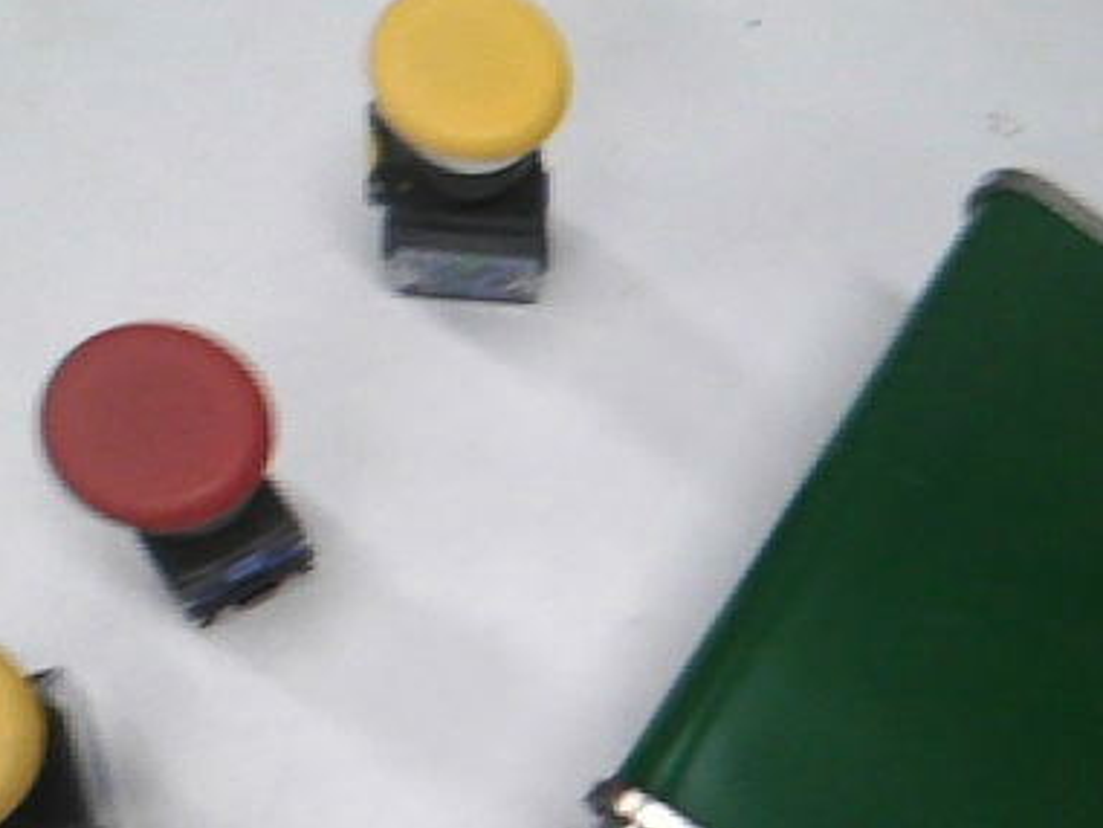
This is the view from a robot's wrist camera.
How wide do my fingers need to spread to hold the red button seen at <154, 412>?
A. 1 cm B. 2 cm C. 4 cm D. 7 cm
C. 4 cm
